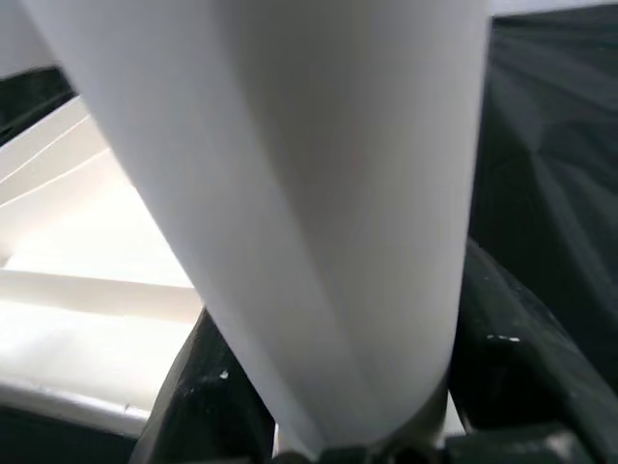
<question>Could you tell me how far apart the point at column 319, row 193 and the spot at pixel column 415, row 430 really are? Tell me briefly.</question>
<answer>Around 4.3 cm.</answer>
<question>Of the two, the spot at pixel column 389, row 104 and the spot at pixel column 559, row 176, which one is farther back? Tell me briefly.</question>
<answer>Farther: the spot at pixel column 559, row 176</answer>
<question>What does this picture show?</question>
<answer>A close-up wrist-camera view of a large, blurry pale grey-white object between dark gripper parts, with a bright white ridged surface and dark sheeting behind.</answer>
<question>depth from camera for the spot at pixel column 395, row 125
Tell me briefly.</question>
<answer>Estimated at 4.8 cm.</answer>
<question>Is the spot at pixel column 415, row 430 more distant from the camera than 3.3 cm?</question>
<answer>yes</answer>
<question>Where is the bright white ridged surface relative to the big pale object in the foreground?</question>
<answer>It is to the left of and behind the big pale object.</answer>
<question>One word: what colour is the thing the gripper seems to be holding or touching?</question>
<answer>White</answer>
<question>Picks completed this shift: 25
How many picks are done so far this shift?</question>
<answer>25 picks</answer>
